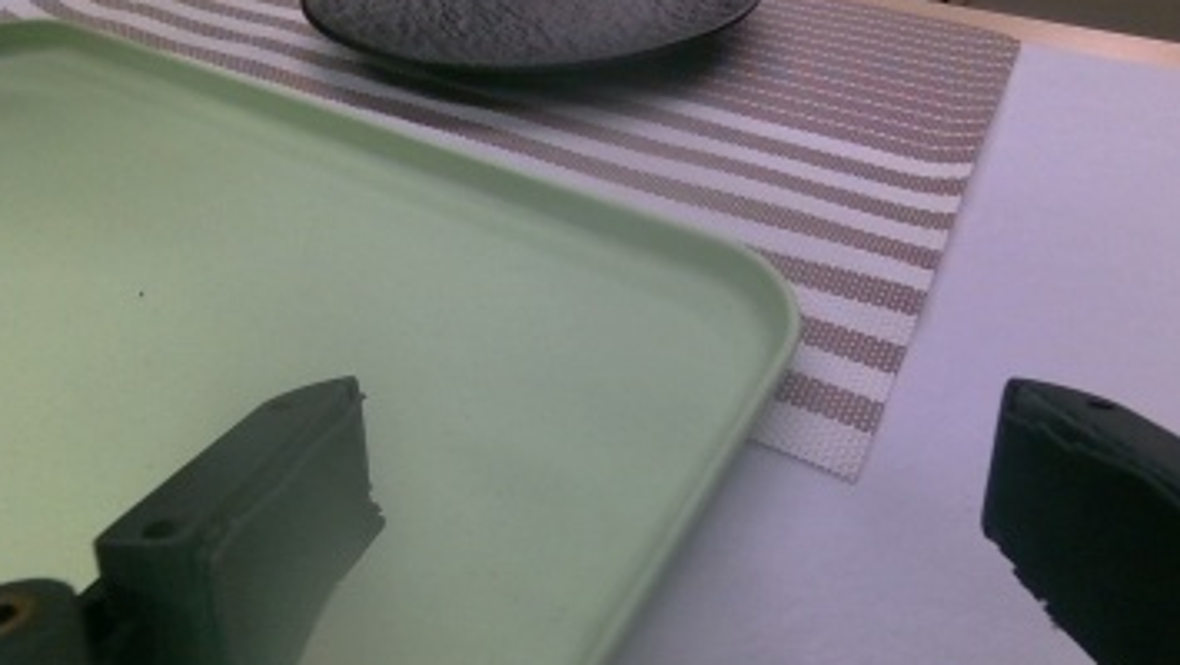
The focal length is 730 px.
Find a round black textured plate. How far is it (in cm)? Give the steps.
Pixel: (476, 18)
Edge pixels: (310, 18), (739, 18)
Apparent size = 739 - 310 = 429 px
Physical size ≈ 17.7 cm
Distance = focal length · physical size / apparent size = 730 · 17.7 / 429 = 30.1 cm
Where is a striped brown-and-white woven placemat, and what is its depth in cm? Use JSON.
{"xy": [799, 147], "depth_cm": 25.6}
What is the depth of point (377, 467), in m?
0.159
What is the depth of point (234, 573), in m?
0.064
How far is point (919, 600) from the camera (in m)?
0.139
